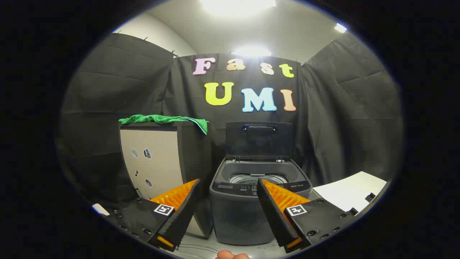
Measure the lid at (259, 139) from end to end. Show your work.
True span ≈ 36.0 cm
Edges: (225, 139), (292, 139)
Span in pixels = 292 - 225 = 67 px
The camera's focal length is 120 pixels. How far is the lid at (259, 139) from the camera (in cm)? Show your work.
Depth = focal length · true span / span in pixels = 120 · 36.0 / 67 = 64.5 cm
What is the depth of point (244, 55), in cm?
125.5
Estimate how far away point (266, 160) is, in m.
0.59
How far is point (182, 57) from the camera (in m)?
1.15
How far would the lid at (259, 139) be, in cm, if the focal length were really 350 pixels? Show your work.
Depth = focal length · true span / span in pixels = 350 · 36.0 / 67 = 188.1 cm
